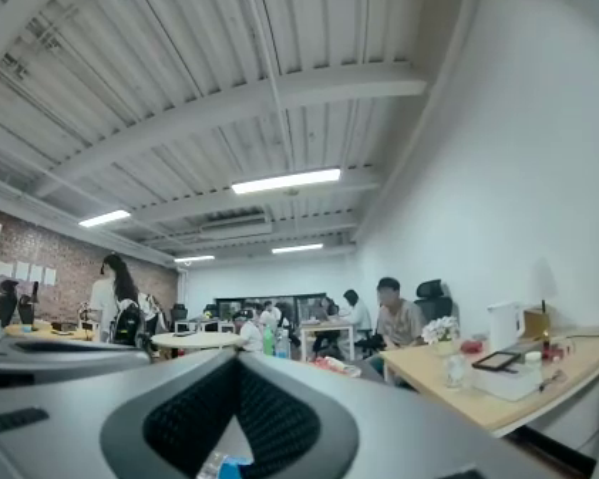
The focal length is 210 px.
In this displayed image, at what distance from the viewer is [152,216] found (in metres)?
3.443

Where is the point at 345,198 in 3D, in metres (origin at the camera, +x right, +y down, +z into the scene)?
(0.963, -0.853, 4.563)

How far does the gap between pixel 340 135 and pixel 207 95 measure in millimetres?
1733

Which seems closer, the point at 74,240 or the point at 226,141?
the point at 226,141

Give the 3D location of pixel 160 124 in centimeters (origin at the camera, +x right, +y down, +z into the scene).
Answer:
(-134.8, -120.9, 171.2)

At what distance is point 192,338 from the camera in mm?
2138

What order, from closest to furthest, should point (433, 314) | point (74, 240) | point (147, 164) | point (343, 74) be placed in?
point (343, 74)
point (433, 314)
point (147, 164)
point (74, 240)

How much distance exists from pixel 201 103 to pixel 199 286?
15.119 ft

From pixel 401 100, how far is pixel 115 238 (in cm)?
590.7

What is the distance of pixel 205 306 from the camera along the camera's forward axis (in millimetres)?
5068

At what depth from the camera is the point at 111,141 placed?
1.742 m

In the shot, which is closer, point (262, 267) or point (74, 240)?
point (74, 240)

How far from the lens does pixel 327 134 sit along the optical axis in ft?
8.788

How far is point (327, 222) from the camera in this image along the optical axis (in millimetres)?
5156

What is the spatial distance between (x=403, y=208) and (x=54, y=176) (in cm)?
483.9

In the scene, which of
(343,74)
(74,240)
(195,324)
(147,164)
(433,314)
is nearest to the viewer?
(343,74)

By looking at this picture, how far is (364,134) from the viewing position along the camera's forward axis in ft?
9.083

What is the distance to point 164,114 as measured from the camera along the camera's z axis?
174.5 centimetres

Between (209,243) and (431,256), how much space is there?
4523 mm

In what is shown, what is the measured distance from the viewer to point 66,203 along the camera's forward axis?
8.359 feet

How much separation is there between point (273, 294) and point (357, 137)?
397.0cm

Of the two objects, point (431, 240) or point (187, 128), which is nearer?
point (187, 128)

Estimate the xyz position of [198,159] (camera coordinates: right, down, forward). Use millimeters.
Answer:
(-1361, -1138, 2652)
